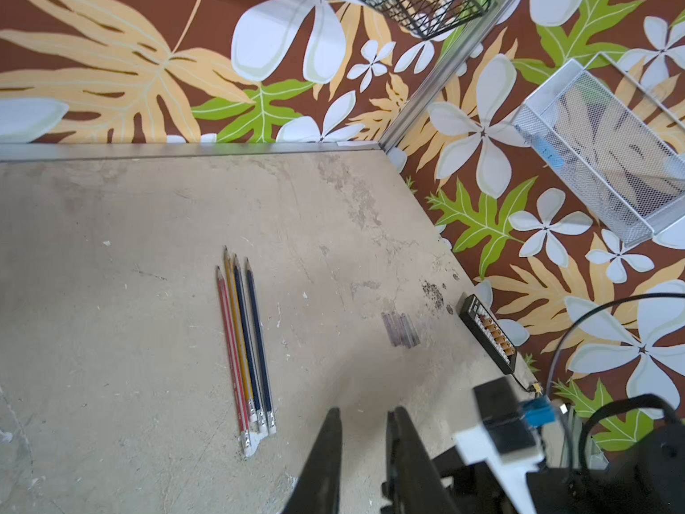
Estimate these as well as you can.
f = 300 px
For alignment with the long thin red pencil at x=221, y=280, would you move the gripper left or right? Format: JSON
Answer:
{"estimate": "left"}
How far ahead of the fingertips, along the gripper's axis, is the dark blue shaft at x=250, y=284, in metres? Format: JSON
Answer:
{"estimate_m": 0.244}
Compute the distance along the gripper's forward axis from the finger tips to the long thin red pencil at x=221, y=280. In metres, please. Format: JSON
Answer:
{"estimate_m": 0.231}
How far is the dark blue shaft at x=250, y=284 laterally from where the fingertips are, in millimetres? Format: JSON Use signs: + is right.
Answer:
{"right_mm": -138}
